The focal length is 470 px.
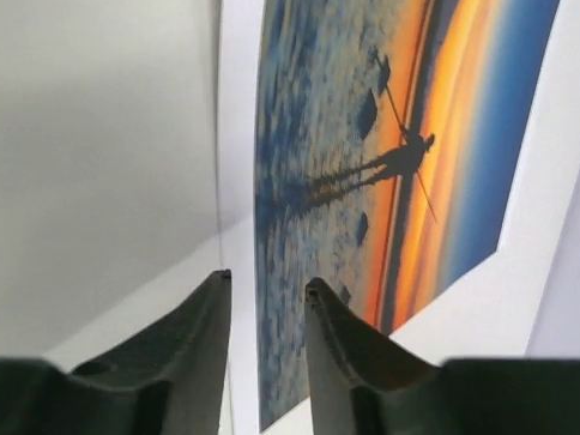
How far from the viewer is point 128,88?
4.87 inches

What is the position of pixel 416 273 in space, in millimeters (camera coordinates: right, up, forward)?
(79, -35, 296)

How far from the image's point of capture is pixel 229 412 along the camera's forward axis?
8.17 inches

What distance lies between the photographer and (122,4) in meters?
0.115

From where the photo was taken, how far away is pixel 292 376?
0.235m

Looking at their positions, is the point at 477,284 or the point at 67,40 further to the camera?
the point at 477,284

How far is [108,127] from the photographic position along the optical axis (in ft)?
0.405

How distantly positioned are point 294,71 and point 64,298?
0.104 meters

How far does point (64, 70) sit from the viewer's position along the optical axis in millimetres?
111

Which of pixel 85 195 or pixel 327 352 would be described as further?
pixel 85 195

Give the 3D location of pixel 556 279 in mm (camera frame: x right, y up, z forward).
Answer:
(334, -78, 595)

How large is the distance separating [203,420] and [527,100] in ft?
1.053

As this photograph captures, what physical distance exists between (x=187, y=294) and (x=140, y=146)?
5.7 centimetres

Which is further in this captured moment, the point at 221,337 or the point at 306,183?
the point at 306,183

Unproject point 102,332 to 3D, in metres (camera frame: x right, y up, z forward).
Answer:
(-0.059, -0.036, 0.144)

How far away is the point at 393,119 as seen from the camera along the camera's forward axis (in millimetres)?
219

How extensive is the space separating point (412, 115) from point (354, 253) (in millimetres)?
72

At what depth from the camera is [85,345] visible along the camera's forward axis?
14.1 cm

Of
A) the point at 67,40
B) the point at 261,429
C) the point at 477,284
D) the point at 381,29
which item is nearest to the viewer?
the point at 67,40

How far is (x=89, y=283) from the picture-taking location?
135 mm

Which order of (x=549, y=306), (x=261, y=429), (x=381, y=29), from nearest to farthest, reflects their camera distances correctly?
(x=381, y=29) < (x=261, y=429) < (x=549, y=306)

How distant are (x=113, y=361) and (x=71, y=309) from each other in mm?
66

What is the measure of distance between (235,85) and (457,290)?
27.7 centimetres
